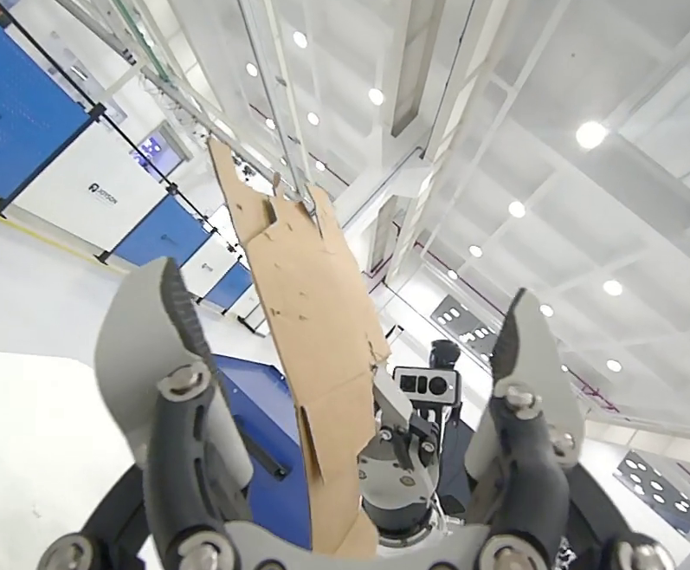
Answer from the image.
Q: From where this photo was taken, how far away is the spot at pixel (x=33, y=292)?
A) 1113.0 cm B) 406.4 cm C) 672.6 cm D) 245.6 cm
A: D) 245.6 cm
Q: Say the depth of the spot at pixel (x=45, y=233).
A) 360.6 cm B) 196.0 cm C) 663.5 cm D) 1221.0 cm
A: A) 360.6 cm
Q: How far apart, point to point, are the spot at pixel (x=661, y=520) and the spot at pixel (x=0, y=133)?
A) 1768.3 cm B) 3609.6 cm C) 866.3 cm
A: C) 866.3 cm
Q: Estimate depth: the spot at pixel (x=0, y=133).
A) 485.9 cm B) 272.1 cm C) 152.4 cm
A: B) 272.1 cm
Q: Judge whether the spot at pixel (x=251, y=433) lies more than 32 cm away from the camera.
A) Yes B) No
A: A) Yes
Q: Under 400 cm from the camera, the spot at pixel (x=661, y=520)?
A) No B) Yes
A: A) No
